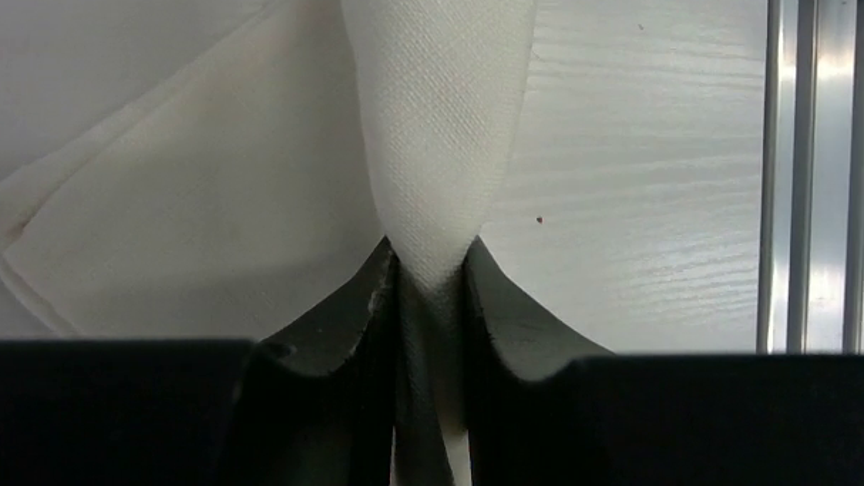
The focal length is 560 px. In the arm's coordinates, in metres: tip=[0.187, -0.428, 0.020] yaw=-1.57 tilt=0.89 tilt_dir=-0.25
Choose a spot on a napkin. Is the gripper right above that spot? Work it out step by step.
Napkin: at (449, 44)
Going straight down, the gripper lands at: (415, 238)
Error right in the image ~ -0.002 m
Error up in the image ~ 0.048 m
Image right, in the arm's axes = (cos(yaw), sin(yaw)) = (cos(-1.57), sin(-1.57)) = (0.001, -1.000)
Image up, in the arm's axes = (-sin(yaw), cos(yaw)) = (1.000, 0.001)
Move = error right * image right + error up * image up = -0.002 * (0.001, -1.000) + 0.048 * (1.000, 0.001) = (0.048, 0.002) m
New position = tip + move = (0.187, -0.428) + (0.048, 0.002) = (0.235, -0.426) m
Length of the move = sqrt(0.048**2 + 0.002**2) = 0.048 m
Lined up (within 0.02 m)? 0.048 >= 0.02, so no
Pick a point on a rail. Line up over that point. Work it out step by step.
Rail: at (812, 87)
Going straight down, the gripper lands at: (415, 238)
Error right in the image ~ 0.153 m
Error up in the image ~ 0.049 m
Image right, in the arm's axes = (cos(yaw), sin(yaw)) = (cos(-1.57), sin(-1.57)) = (0.001, -1.000)
Image up, in the arm's axes = (-sin(yaw), cos(yaw)) = (1.000, 0.001)
Move = error right * image right + error up * image up = 0.153 * (0.001, -1.000) + 0.049 * (1.000, 0.001) = (0.049, -0.153) m
New position = tip + move = (0.187, -0.428) + (0.049, -0.153) = (0.236, -0.581) m
Length of the move = sqrt(0.049**2 + (-0.153)**2) = 0.161 m
Lined up before moving (within 0.02 m)? 0.161 >= 0.02, so no
